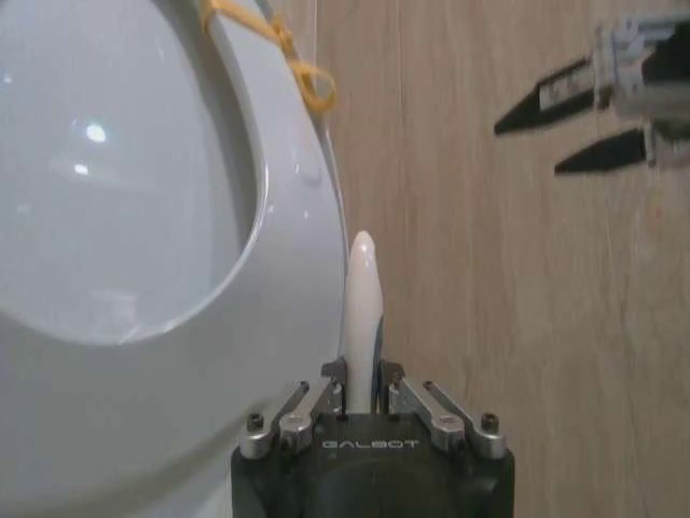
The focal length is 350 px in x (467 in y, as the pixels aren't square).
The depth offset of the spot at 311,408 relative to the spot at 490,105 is -15.8 inches.
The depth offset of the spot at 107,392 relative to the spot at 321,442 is 3.1 inches.
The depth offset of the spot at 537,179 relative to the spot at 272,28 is 4.4 inches.
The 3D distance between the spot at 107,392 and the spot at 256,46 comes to 10.3 inches.
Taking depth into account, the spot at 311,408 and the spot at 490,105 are 20.3 inches apart.
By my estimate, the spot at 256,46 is 13.5 inches from the camera.
